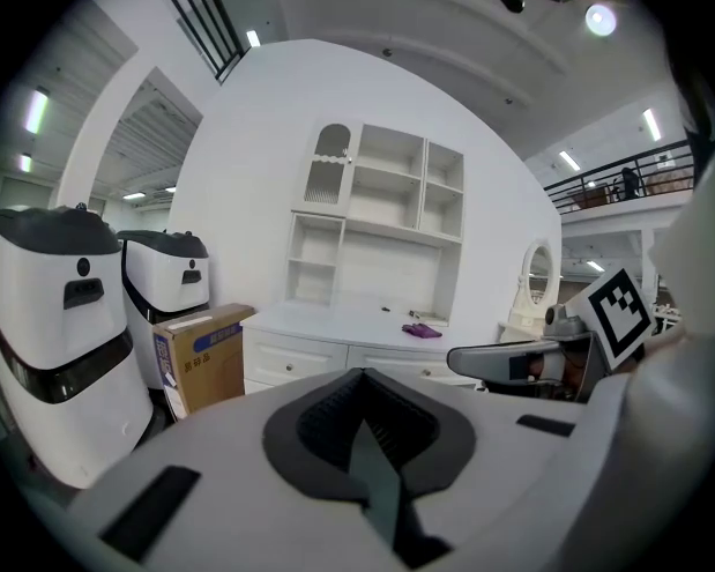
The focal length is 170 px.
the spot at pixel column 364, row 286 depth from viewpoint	113.8 centimeters.
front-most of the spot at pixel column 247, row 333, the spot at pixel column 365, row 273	The spot at pixel column 247, row 333.
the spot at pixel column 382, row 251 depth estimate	112.7 centimeters.
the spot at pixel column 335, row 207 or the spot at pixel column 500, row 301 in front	The spot at pixel column 335, row 207.
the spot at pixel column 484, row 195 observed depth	112.3 centimeters.
